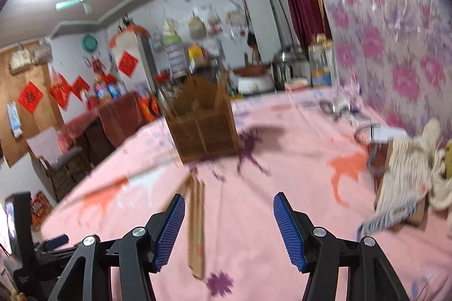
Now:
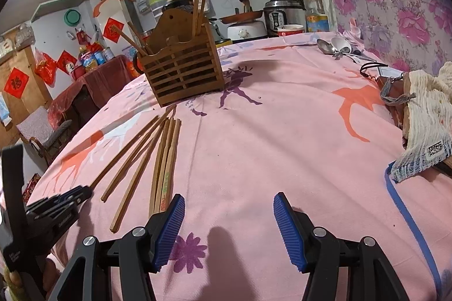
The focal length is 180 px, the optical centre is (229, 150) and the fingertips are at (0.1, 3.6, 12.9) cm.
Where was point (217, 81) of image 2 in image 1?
[234, 148]
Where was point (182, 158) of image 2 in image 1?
[210, 216]
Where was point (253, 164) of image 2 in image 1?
[264, 225]
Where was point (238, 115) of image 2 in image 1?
[252, 184]
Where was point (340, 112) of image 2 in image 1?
[331, 182]
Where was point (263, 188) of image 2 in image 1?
[270, 242]
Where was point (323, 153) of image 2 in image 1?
[314, 217]
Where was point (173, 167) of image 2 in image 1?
[203, 223]
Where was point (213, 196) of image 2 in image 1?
[236, 247]
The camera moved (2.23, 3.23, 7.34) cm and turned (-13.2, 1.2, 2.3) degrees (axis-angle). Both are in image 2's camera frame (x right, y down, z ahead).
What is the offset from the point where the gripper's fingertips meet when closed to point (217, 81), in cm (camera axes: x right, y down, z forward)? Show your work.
Same point in image 1: (234, 148)
Lens distortion: too large to triangulate
Depth ≈ 32.4 cm
Right of the camera ≈ -2.2 cm
Down from the camera ≈ -13.2 cm
Offset = (right, down, depth) - fingertips = (-2.2, -13.2, 32.4) - (0.1, 3.6, 12.9) = (-2.3, -16.8, 19.5) cm
Would closing now pinch that exact spot? no
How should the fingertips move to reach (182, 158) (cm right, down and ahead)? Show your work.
Same point in image 1: (210, 216)
Lens distortion: small
Corrected for the turn = (210, 216) rotated by (13.2, -1.2, -2.3) degrees = (209, 173)
Disparity in x = 209 - 182 = 27 px
Pixels from centre = 209 - 229 = -20 px
Depth = (focal length * move right - pixels from centre * move ahead) / disparity = (180 * 2.23 - (-20) * 7.34) / 27 = (401.4 - (-146.8)) / 27 = 548.2 / 27 = 20.3 cm
Right of the camera = (x - centre x) * depth / focal length = (182 - 229) * 20.3 / 180 = -5.3 cm
Down from the camera = (y - centre y) * depth / focal length = (158 - 150) * 20.3 / 180 = 0.9 cm
Offset = (right, down, depth) - fingertips = (-5.3, 0.9, 20.3) - (0.1, 3.6, 12.9) = (-5.4, -2.7, 7.4) cm
Would closing now pinch that exact spot? no
